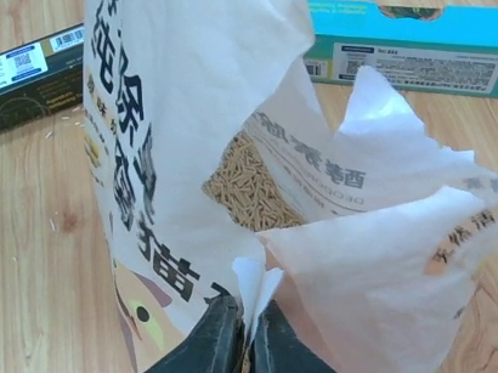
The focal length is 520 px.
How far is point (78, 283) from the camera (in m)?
0.361
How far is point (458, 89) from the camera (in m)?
0.394
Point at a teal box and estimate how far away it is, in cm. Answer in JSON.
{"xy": [439, 50], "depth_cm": 36.7}
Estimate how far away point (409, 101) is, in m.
0.401
